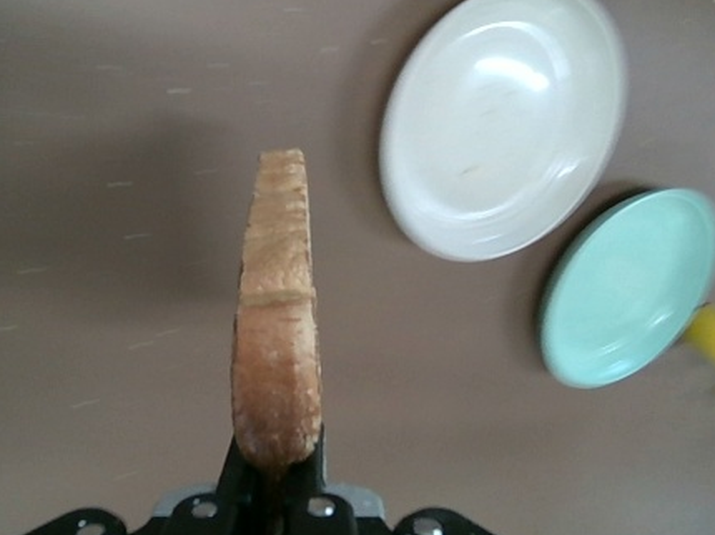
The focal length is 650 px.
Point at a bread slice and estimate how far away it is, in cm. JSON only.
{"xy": [276, 419], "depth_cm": 13.0}
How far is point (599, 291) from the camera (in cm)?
59.2
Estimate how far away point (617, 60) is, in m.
0.466
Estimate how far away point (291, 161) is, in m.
0.217
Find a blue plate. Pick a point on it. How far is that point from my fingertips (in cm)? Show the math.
Where the fingertips would meet: at (277, 458), depth ≈ 16.4 cm
Blue plate: at (629, 286), depth ≈ 60.8 cm
Ahead = object depth - fingertip depth = 60.8 - 16.4 = 44.4 cm
Right of the fingertips ≈ 30.5 cm
Down from the fingertips ≈ 0.6 cm
Total distance = sqrt(ahead^2 + right^2 + down^2) = sqrt(44.4^2 + 30.5^2 + 0.6^2) = 53.9 cm
